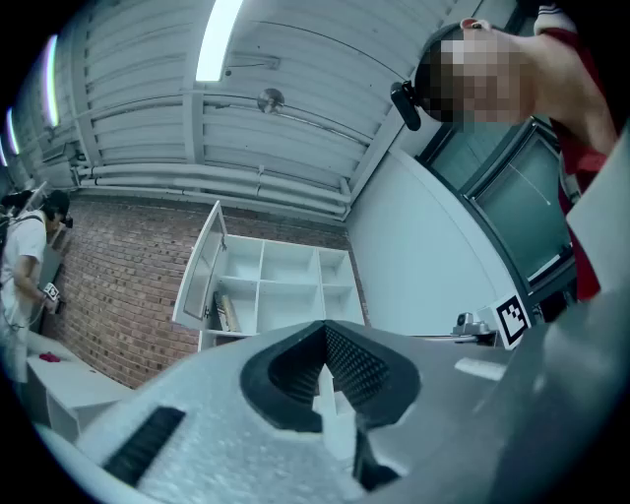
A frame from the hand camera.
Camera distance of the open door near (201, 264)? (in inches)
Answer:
Approximately 24.1 in
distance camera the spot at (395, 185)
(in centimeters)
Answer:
Approximately 121.0 cm
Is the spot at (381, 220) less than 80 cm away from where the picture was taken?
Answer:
No
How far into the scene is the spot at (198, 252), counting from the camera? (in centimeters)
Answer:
Approximately 57.2 cm
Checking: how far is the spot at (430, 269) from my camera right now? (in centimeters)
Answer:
Approximately 84.8 cm
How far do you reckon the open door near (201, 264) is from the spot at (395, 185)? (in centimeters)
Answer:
Approximately 156.2 cm
